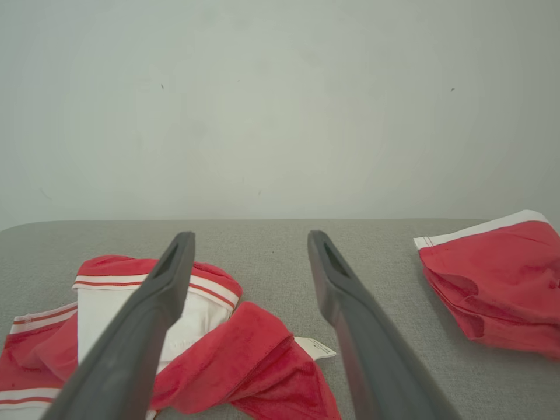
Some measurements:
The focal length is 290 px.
(1) Depth of the spot at pixel 487,191 from the viewer? Roughly is fine.
Solution: 23 inches
(2) Give the depth of the spot at pixel 83,327 relative to the camera. Roughly is fine.
Solution: 9 inches
(3) Find the distance between the spot at pixel 83,327 and the spot located at 512,285. Roughly is fine.
Solution: 15 inches
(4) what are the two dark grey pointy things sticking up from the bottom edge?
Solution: the gripper's fingers
(5) How far from the camera would you say the spot located at 512,285 is? Roughly is fine.
Solution: 10 inches
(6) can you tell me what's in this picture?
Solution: two gripper fingers reach over a grey surface with red and white fabric items on it, in front of a plain pale wall.
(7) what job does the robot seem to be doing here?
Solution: it looks like it's handling clothes, maybe getting ready to fold or sort them.
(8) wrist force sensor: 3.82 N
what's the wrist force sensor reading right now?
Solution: the wrist force sensor reads 3.82 N.
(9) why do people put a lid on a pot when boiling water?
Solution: it traps the heat so the water boils faster.
